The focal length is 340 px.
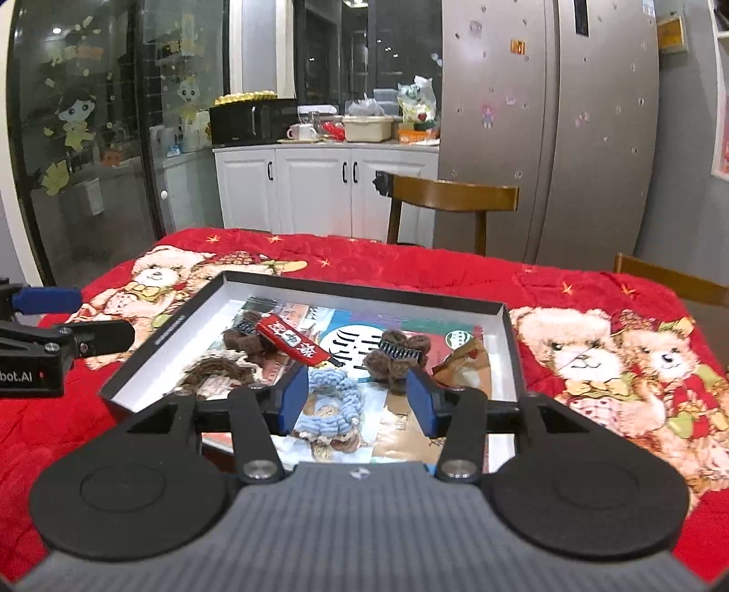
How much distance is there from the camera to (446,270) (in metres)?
0.470

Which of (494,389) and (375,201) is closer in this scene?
(494,389)

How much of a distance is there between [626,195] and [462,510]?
4.942 ft

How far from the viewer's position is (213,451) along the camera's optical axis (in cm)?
17.8

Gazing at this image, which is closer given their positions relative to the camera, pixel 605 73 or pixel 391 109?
pixel 605 73

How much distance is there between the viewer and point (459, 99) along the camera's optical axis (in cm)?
108.0

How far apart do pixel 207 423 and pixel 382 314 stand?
284 millimetres

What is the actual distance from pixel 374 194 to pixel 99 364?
5.216 ft

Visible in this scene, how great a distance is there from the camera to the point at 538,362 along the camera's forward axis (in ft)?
0.983

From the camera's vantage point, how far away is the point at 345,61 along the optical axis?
1863 mm

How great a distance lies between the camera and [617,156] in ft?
3.191

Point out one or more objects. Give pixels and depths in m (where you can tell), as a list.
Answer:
- red packet (291, 338): 0.288 m
- brown lace-edged scrunchie (219, 368)
- blue knitted scrunchie (335, 400): 0.243 m
- shallow black box (365, 296): 0.358 m
- triangular paper packet (465, 362): 0.249 m
- steel fridge (547, 136): 1.044 m

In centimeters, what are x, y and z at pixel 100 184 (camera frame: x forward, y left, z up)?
(126.6, 129.8, 52.5)

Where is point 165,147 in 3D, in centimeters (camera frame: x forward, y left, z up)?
(164.3, 115.3, 83.7)

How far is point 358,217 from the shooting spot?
1.812m

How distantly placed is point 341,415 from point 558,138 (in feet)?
4.217

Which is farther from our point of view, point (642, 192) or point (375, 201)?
point (375, 201)

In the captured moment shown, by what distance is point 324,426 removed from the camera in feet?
0.720
